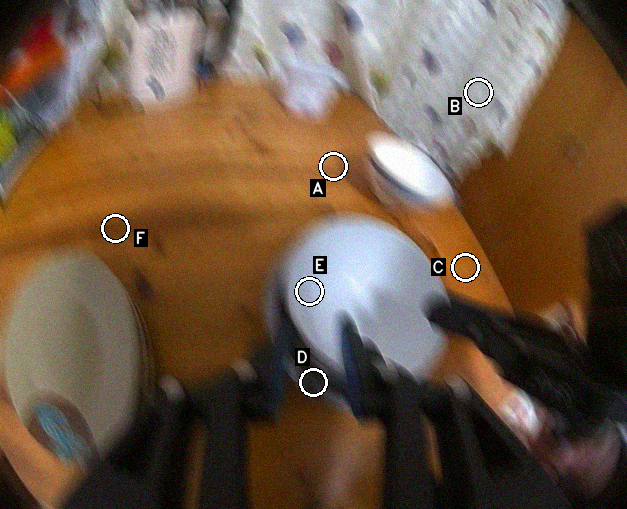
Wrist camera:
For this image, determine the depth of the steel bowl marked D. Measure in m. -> 0.117m.
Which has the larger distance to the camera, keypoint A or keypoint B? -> Keypoint B.
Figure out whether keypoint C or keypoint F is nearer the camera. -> Keypoint F.
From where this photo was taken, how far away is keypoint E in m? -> 0.143m.
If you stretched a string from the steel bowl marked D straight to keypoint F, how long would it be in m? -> 0.213m.
